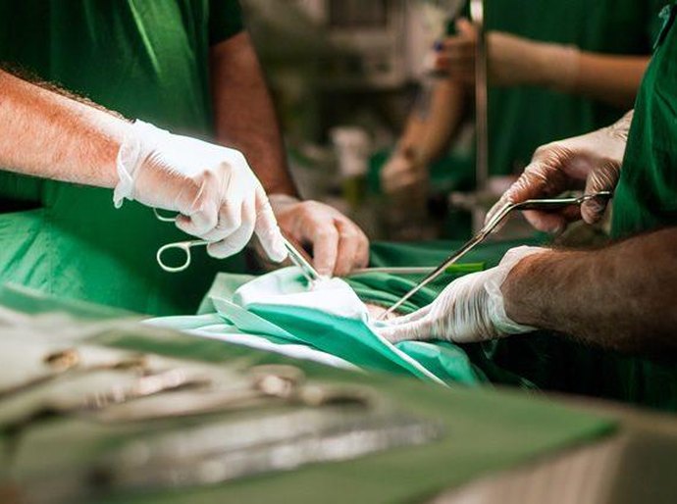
Question: distance from camera to the ringed scissor handle at pixel (180, 247)?
A) 2.6 meters B) 1.4 meters
Answer: B

Question: distance from camera to the white latex glove at pixel (197, 189)?
A) 0.6 meters B) 2.6 meters C) 1.3 meters
Answer: C

Question: distance from camera to the hemostat forceps at pixel (491, 228)?
A) 0.6 meters B) 1.3 meters
Answer: B

Question: Planning a pinch grasp: is the ringed scissor handle at pixel (180, 247) narrower than the 0.037 meters finger gap?
A) Yes B) No
Answer: A

